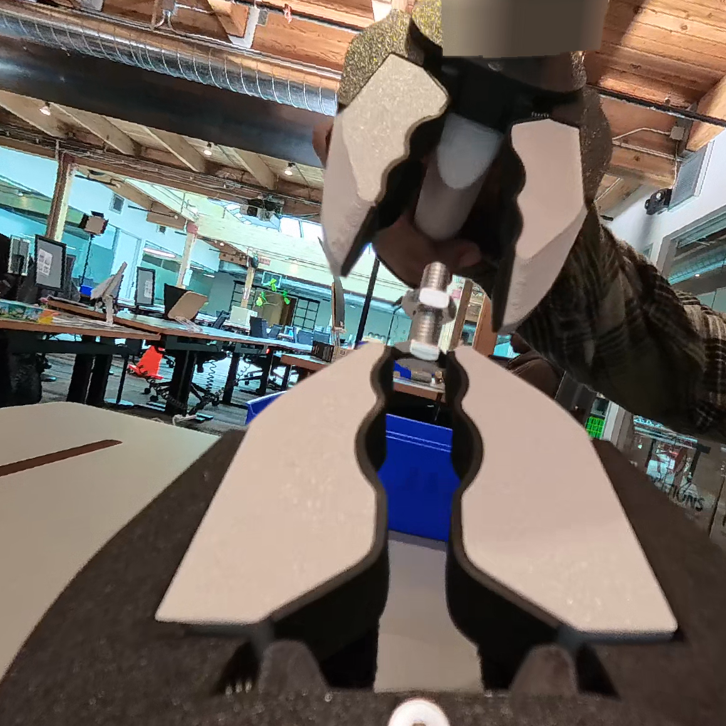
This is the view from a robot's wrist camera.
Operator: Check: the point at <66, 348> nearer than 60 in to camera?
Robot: Nope
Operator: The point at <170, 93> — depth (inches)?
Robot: 180.6 in
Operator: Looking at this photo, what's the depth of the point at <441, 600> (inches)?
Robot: 15.8 in
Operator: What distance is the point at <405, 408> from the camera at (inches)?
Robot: 78.3 in
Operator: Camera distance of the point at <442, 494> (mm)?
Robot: 534 mm
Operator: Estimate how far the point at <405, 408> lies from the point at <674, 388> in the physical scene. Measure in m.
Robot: 1.636 m
